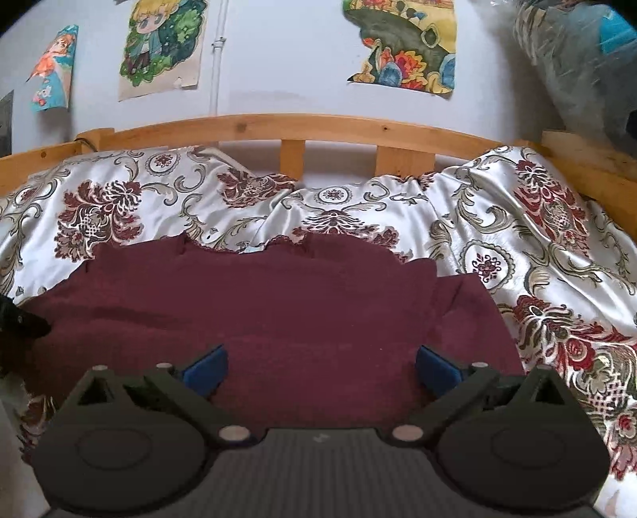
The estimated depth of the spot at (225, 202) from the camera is 479 mm.
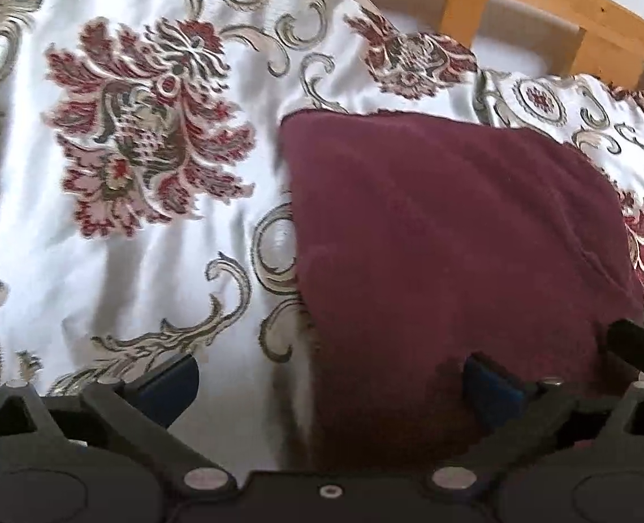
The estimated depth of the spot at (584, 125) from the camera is 372 mm.
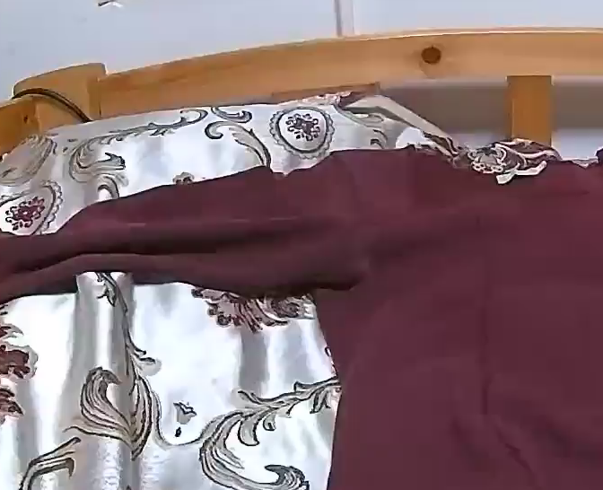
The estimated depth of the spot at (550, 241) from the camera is 499 mm.
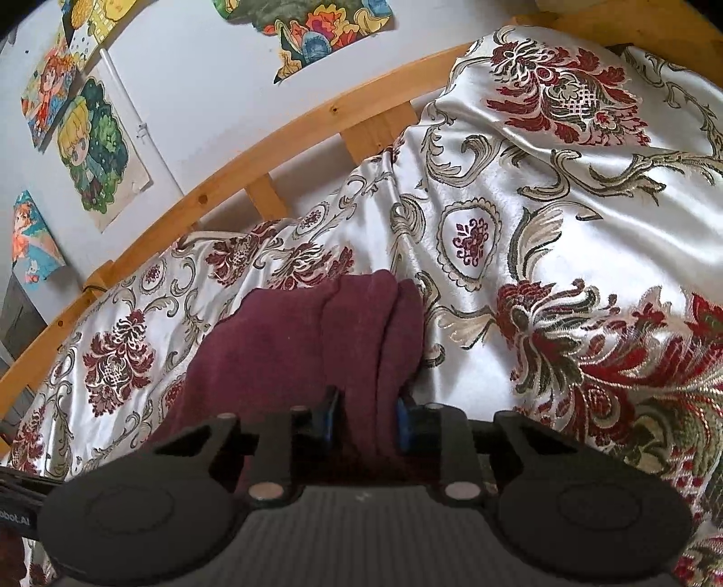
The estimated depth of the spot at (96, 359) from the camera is 406 mm.
